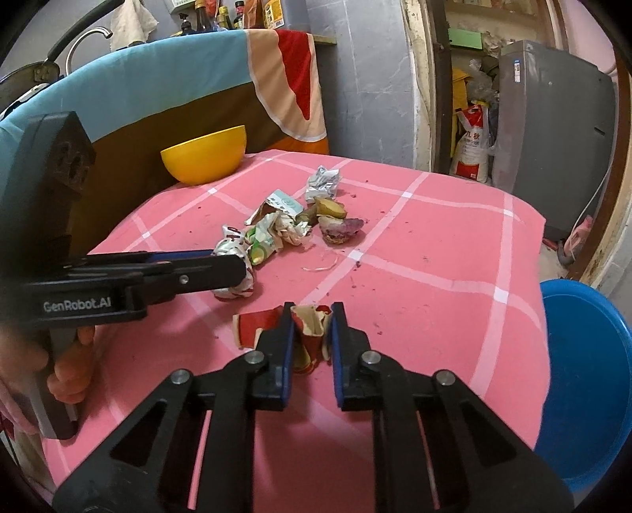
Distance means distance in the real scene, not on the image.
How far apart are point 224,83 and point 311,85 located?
21.7cm

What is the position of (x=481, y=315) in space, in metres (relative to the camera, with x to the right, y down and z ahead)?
(0.088, 0.034, 0.100)

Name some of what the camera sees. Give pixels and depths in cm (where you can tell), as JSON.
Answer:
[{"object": "torn red paper cup", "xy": [310, 336], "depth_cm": 10.1}, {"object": "blue bin", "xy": [585, 375]}]

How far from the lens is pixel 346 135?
66.5 centimetres

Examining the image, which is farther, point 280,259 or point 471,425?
point 280,259

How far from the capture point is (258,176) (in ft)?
0.967

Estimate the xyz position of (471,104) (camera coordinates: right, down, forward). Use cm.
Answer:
(95.6, -87.5, 101.8)

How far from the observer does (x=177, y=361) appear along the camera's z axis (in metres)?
0.114

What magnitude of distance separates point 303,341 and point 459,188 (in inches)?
8.79

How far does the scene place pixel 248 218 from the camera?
235 mm

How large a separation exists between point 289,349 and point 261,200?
20.4 centimetres

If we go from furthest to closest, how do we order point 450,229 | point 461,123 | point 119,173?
point 461,123 → point 119,173 → point 450,229

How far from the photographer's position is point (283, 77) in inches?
15.79

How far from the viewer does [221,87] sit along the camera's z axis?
327mm

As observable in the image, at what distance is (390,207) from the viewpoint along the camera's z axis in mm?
214

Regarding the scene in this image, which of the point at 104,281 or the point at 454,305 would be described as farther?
the point at 454,305

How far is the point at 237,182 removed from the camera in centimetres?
29.2

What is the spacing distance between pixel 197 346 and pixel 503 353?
163 millimetres
